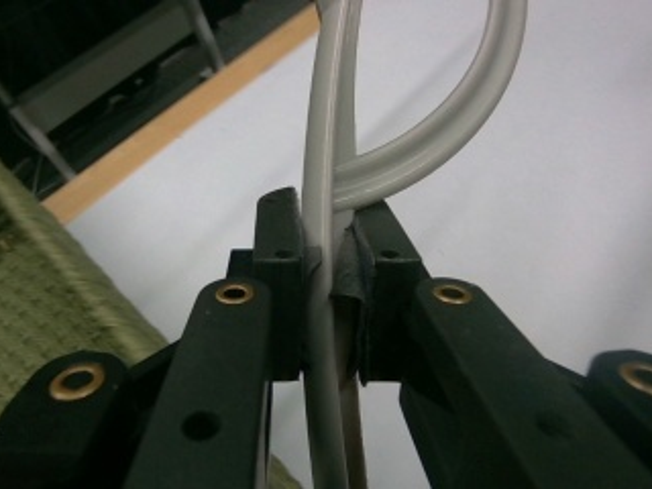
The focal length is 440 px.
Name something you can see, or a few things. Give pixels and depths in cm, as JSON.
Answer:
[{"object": "grey bar", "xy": [322, 184], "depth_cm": 9.9}]

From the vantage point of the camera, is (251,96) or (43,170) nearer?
(251,96)

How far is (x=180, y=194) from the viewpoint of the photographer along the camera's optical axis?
0.364m

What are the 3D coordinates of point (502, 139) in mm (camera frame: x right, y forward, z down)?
(124, 325, -75)

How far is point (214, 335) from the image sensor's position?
66mm

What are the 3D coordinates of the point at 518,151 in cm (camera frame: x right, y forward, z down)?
(13.1, 31.3, -6.3)

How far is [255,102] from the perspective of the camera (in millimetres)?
433

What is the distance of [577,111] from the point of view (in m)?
0.328

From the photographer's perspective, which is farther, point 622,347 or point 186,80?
point 186,80

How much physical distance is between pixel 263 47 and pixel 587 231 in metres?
0.433

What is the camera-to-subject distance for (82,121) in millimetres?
1643

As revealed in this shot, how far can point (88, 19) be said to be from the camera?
1.435 m

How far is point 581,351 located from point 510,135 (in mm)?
168

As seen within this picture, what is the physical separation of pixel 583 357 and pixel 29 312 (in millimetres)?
346

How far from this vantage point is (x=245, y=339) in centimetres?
6.6

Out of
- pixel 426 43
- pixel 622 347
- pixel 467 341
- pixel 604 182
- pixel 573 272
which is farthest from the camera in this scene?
pixel 426 43

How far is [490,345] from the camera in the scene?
6.7cm

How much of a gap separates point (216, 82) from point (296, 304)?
0.493 metres
